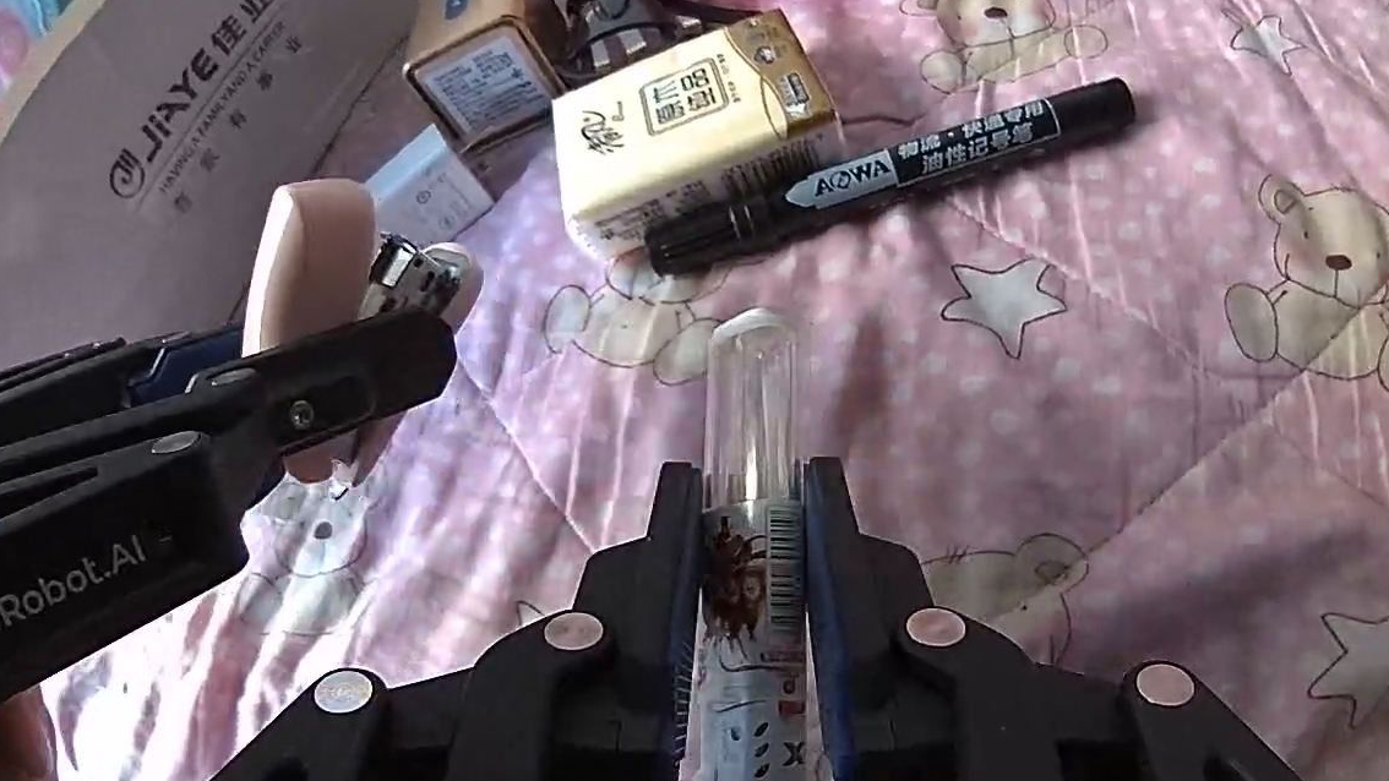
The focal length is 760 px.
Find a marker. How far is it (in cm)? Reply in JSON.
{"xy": [1027, 131], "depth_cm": 18.0}
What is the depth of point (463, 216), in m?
0.238
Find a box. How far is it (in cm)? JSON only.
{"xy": [726, 115], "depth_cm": 19.3}
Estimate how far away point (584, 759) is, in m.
0.066
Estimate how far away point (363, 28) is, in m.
0.307
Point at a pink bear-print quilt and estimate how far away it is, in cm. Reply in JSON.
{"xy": [1325, 392], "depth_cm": 13.1}
